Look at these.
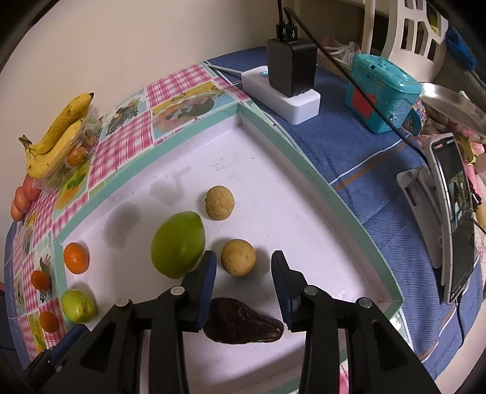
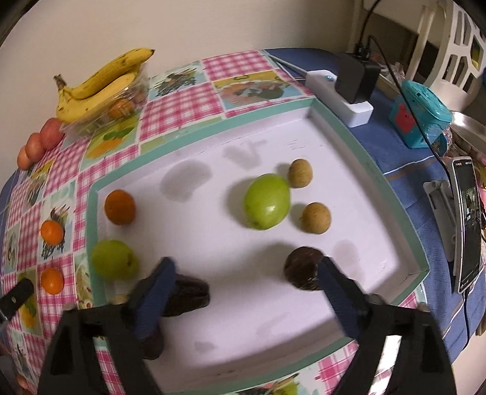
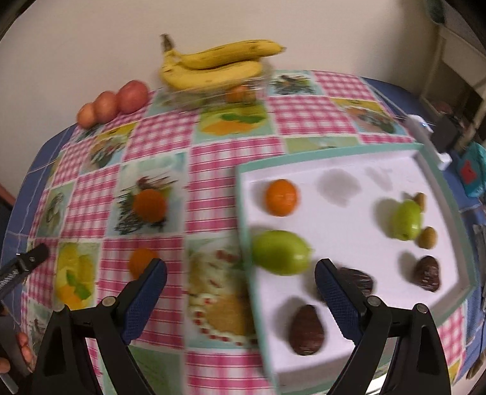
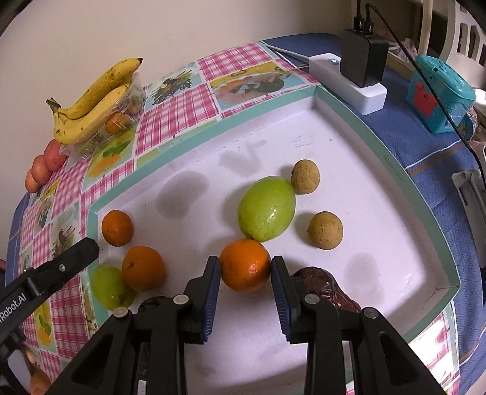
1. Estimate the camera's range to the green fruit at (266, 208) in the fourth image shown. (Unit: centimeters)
The green fruit at (266, 208) in the fourth image shown has a depth from the camera of 12.7 centimetres.
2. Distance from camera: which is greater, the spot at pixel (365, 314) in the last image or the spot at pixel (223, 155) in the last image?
Of the pair the spot at pixel (365, 314) in the last image and the spot at pixel (223, 155) in the last image, the one farther out is the spot at pixel (223, 155) in the last image.
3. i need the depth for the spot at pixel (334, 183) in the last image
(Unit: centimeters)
The spot at pixel (334, 183) in the last image is at a depth of 15.9 centimetres.
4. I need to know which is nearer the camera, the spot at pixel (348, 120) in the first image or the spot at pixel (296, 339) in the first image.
Checking the spot at pixel (348, 120) in the first image against the spot at pixel (296, 339) in the first image, the one with less depth is the spot at pixel (296, 339) in the first image.
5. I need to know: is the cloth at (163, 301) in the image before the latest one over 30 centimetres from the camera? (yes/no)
No.
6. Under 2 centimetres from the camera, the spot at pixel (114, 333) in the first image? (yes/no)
No.
